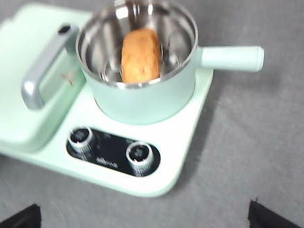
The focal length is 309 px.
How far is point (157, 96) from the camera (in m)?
0.379
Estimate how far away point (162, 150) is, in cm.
40.5
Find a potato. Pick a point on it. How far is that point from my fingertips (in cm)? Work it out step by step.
Where the fingertips would meet: pixel (146, 213), depth ≈ 12.3 cm
Potato: pixel (140, 56), depth ≈ 38.3 cm
Ahead = object depth - fingertip depth = 38.3 - 12.3 = 26.0 cm
Right of the fingertips ≈ -0.6 cm
Down from the fingertips ≈ -13.3 cm
Distance = √(ahead² + right² + down²) = √(26.0² + (-0.6)² + (-13.3)²) = 29.2 cm
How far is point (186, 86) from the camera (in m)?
0.406
